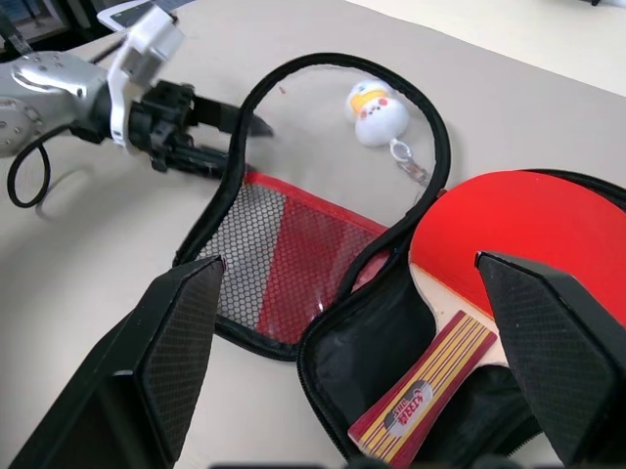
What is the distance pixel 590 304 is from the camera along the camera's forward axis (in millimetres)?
70

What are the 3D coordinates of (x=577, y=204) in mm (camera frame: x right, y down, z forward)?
(198, -22, 279)

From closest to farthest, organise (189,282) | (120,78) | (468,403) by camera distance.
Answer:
(189,282), (468,403), (120,78)

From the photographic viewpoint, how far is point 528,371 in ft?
0.265

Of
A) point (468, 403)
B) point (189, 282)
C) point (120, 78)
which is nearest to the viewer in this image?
point (189, 282)

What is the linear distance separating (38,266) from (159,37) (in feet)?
0.703

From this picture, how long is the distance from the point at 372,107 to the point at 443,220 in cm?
13.4

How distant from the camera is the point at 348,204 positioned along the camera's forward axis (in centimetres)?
34.4

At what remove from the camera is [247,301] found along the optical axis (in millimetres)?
280

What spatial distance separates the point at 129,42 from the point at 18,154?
0.457 ft

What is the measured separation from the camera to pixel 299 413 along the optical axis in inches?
9.63

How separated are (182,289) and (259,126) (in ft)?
1.121

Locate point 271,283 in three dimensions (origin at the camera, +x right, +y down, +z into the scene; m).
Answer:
(-0.027, 0.037, 0.289)

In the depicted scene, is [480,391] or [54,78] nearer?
[480,391]

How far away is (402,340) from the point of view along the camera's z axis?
24.5 centimetres

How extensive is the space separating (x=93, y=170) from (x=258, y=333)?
0.850 feet

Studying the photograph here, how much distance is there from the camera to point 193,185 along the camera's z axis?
368 mm

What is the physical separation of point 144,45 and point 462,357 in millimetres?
302

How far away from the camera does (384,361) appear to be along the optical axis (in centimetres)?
23.9

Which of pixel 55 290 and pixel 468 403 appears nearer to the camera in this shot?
pixel 468 403

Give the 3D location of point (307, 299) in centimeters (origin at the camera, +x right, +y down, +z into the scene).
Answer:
(0.0, 4.8, 28.4)

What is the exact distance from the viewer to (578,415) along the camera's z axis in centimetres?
6.6

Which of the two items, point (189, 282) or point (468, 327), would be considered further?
point (468, 327)
